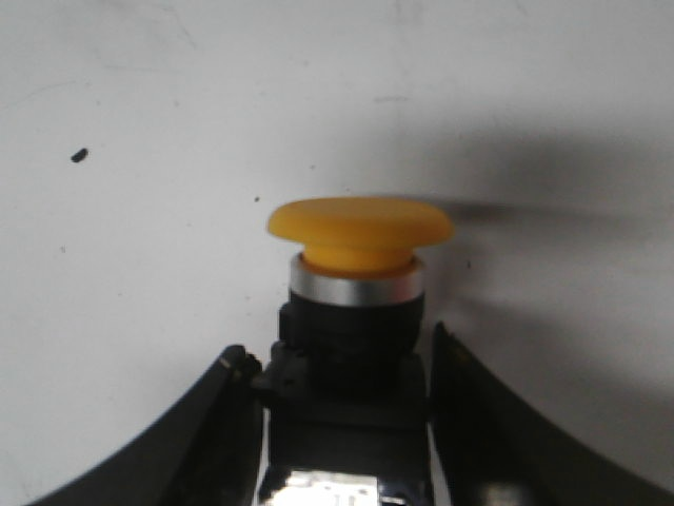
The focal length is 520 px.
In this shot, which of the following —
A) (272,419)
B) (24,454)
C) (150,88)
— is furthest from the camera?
(24,454)

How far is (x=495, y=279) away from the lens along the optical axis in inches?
5.64

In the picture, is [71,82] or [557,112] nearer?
[557,112]

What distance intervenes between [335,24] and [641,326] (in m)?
0.12

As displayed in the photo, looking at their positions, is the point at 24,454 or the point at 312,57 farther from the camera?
the point at 24,454

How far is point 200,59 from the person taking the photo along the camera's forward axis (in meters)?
0.16

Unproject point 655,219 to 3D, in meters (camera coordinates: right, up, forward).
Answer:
(0.082, 0.005, 0.134)

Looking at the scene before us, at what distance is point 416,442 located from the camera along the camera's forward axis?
0.09 m

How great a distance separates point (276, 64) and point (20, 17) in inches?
3.44

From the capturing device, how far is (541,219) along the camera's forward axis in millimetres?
140

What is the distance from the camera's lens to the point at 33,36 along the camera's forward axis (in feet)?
0.55

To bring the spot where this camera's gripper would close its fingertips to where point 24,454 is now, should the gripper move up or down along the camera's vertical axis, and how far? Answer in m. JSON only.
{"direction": "down", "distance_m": 0.042}

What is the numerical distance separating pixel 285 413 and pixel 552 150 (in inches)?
3.79

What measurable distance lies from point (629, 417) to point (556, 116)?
0.269ft

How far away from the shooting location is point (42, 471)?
17.9 centimetres

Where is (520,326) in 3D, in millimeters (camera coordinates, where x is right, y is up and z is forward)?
(51, -23, 143)

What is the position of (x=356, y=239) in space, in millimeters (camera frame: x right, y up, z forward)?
(4, 0, 98)

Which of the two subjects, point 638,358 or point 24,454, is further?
point 24,454

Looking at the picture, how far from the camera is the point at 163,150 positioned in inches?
6.31

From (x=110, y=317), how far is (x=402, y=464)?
114mm

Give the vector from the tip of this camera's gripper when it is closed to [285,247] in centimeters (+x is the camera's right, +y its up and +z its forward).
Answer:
(-1.7, 3.0, 3.8)

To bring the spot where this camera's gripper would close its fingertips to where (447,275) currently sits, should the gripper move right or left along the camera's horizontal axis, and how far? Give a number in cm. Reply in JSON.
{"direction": "right", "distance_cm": 2.9}

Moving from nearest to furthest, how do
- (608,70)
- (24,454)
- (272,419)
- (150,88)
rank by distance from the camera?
(272,419), (608,70), (150,88), (24,454)

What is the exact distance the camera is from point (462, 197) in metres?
0.14

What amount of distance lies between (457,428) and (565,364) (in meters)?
0.08

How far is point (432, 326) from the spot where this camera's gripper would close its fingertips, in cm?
4.1

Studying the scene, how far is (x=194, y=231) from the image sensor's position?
160 millimetres
